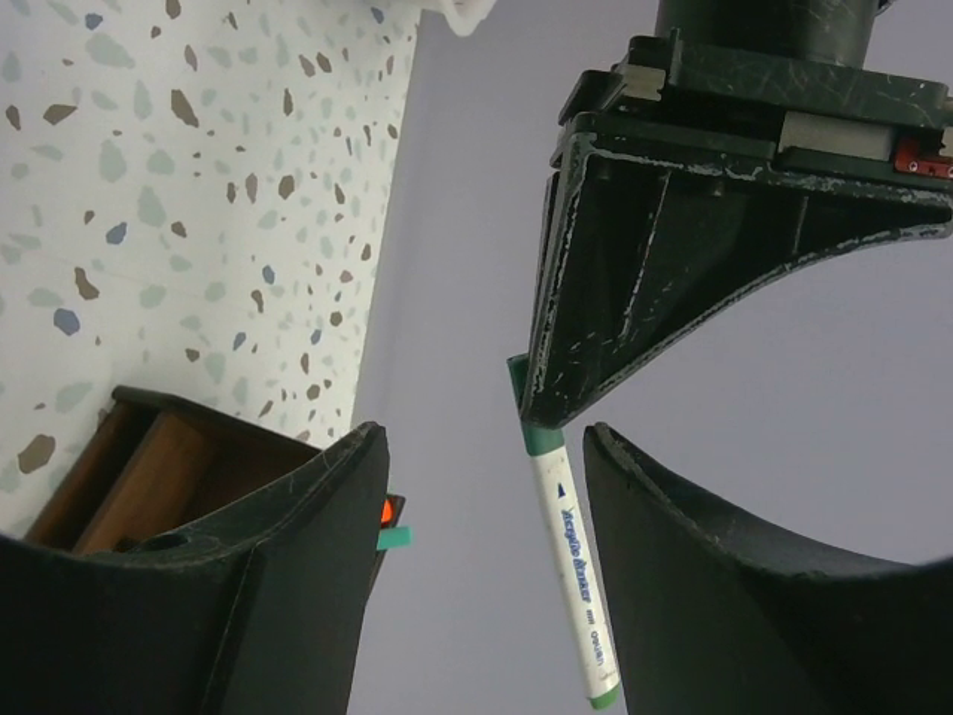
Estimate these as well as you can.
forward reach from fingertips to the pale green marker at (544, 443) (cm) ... 1.5
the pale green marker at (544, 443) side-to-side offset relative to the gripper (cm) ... right by 1.9
